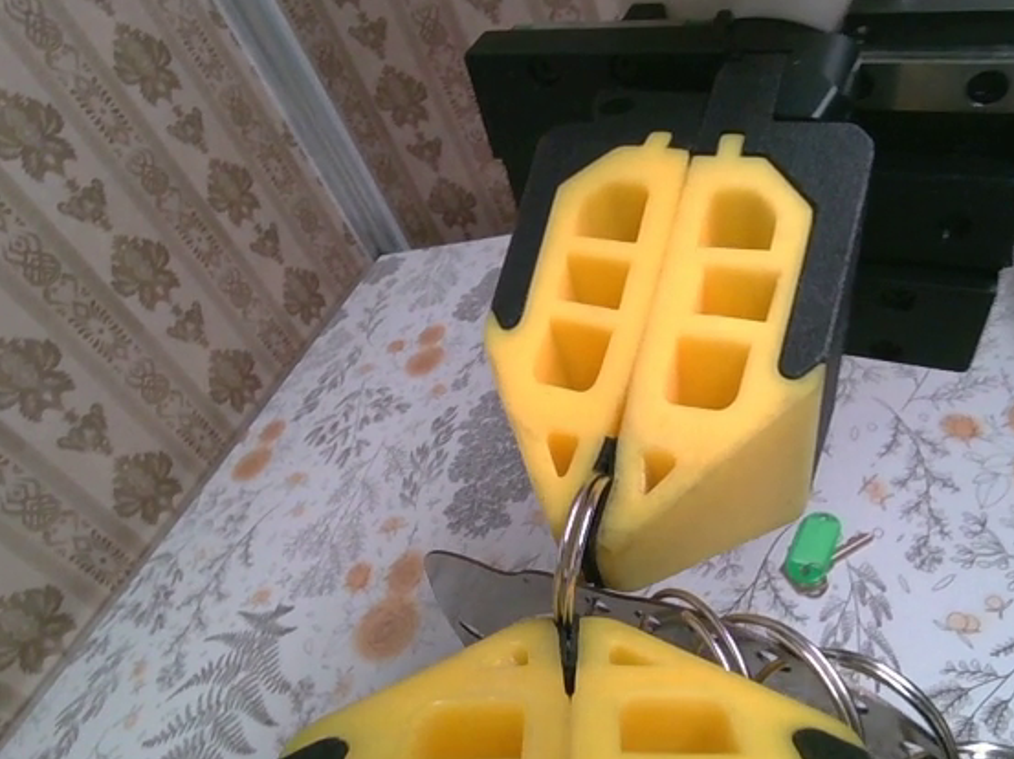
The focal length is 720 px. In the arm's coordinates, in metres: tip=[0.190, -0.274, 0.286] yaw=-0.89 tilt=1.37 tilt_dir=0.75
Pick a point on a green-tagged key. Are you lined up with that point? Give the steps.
Green-tagged key: at (816, 549)
Where the gripper would land if lowered vertically: (570, 654)
Offset right in the image ~ 0.052 m
Offset up in the image ~ 0.201 m
Image right, in the arm's axes = (cos(yaw), sin(yaw)) = (cos(-0.89), sin(-0.89)) = (0.629, -0.777)
Image up, in the arm's axes = (-sin(yaw), cos(yaw)) = (0.777, 0.629)
Move = offset right * image right + offset up * image up = 0.052 * (0.629, -0.777) + 0.201 * (0.777, 0.629) = (0.189, 0.086) m
Goal = tip + move = (0.190, -0.274) + (0.189, 0.086) = (0.379, -0.188) m
Distance to move = sqrt(0.189**2 + 0.086**2) = 0.208 m
Lined up (within 0.02 m)? 0.208 >= 0.02, so no
